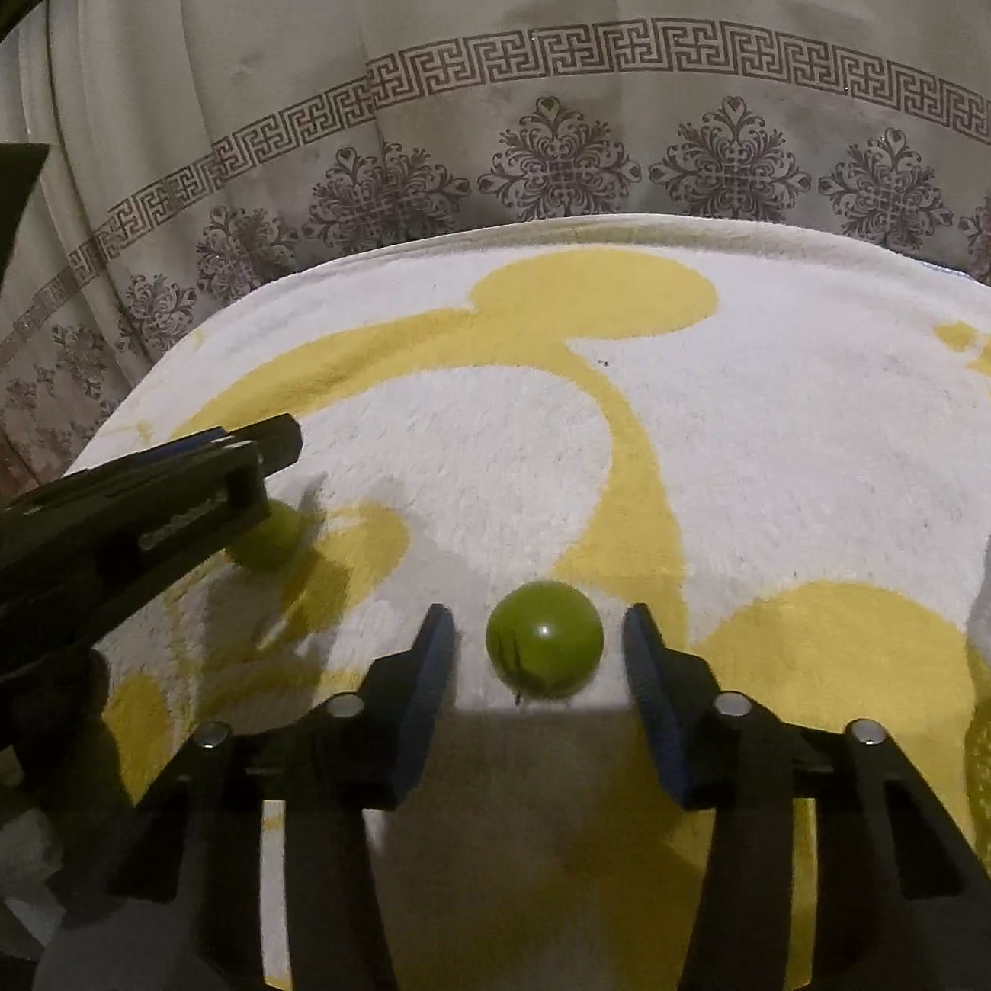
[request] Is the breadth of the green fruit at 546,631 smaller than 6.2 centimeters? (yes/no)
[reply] yes
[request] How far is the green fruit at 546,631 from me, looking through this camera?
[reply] 105 millimeters
